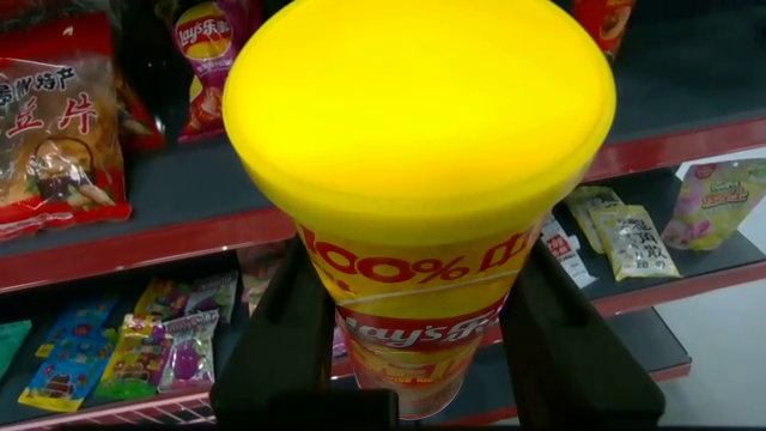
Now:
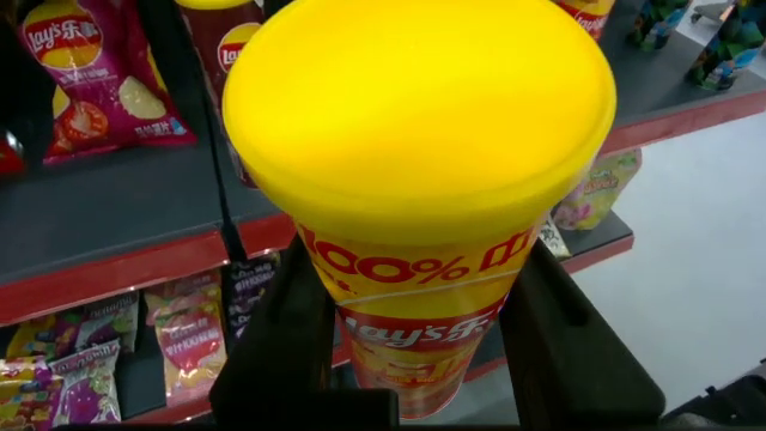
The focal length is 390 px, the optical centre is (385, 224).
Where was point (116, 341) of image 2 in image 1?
[216, 311]
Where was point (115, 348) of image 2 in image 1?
[215, 317]
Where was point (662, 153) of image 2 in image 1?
out of view
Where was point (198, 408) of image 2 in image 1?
hidden
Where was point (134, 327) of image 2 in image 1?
[232, 301]
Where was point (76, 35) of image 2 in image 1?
[213, 31]
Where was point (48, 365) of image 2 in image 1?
[163, 324]
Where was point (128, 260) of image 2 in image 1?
[235, 218]
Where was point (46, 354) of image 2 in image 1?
[162, 315]
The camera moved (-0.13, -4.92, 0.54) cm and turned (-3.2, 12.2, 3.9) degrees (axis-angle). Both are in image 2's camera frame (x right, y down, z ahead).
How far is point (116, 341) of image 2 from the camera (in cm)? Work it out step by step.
Same point in image 1: (216, 311)
Lens distortion: small
Without the rotation = (216, 311) rotated by (3.2, -12.2, -3.9) degrees = (115, 313)
Disparity in y = 313 − 341 = -28 px
Pixels from centre = 313 − 224 = 89 px
Depth = (focal length × move down − pixels from centre × move ahead) ÷ disparity = (390 × (-4.92) − 89 × 0.54) ÷ (-28) = (-1918.8 − 48.06) ÷ (-28) = -1966.86 ÷ (-28) = 70.2 cm
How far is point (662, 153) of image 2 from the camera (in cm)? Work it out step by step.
Same point in image 1: out of view, so can't triangulate
Estimated depth ≈ 210.0 cm
